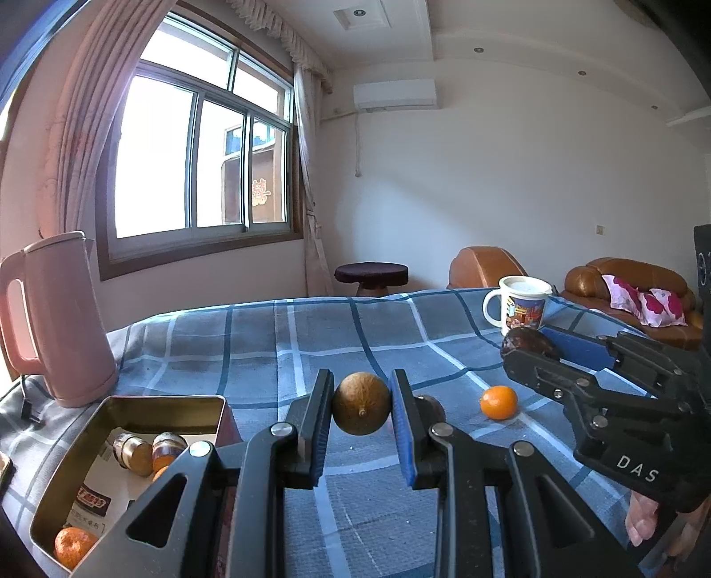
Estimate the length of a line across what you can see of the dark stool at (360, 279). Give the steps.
Actual size ≈ 59.9 cm
Endpoints: (335, 278), (408, 281)
Size in pixels = √((408 − 335)² + (281 − 278)²) = 73 px
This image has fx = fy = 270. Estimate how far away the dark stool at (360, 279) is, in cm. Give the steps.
Distance = focal length × actual size ÷ size in pixels = 270 × 59.9 ÷ 73 = 221.5 cm
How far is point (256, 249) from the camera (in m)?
1.80
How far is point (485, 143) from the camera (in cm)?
202.3
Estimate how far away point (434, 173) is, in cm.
225.9
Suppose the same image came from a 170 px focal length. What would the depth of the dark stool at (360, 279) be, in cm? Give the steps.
Distance = focal length × actual size ÷ size in pixels = 170 × 59.9 ÷ 73 = 139.5 cm
